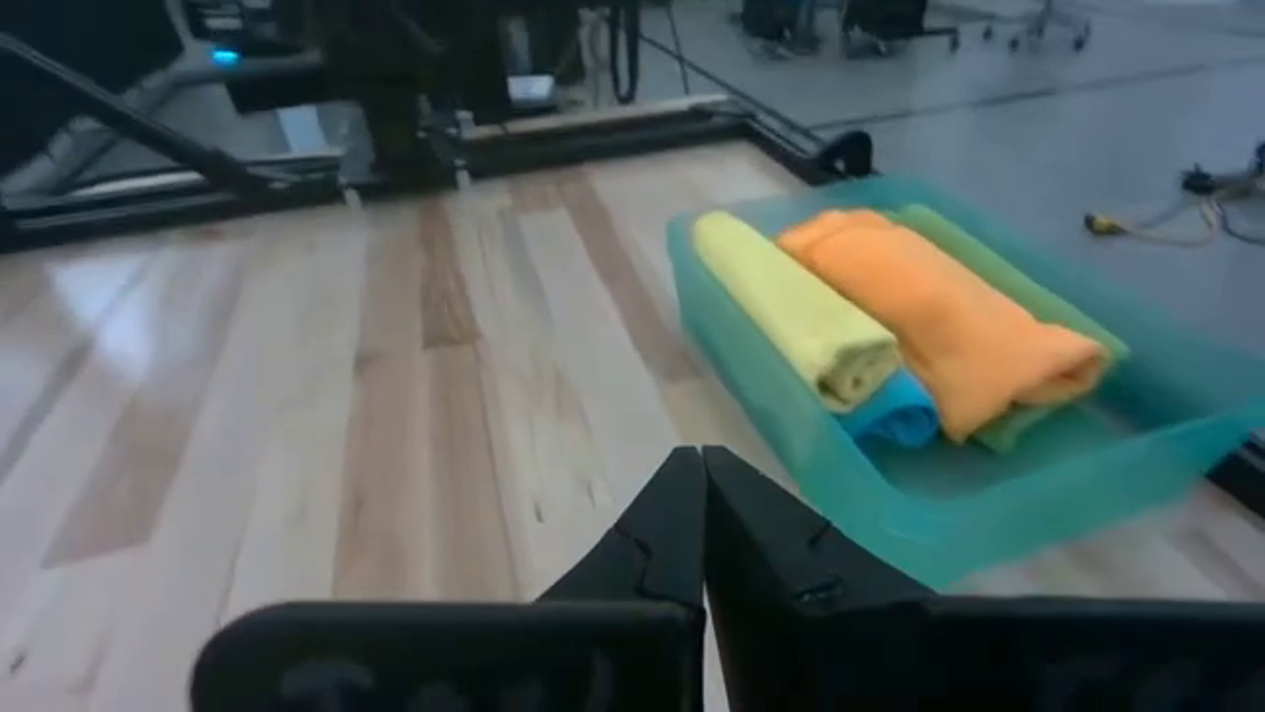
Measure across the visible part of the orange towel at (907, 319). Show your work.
True span ≈ 17.0 cm
Endpoints: (777, 241), (1044, 403)
Span in the image = sqrt((1044 - 777)^2 + (403 - 241)^2) = 312 px
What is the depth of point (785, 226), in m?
0.417
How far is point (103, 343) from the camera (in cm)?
43.4
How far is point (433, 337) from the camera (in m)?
0.429
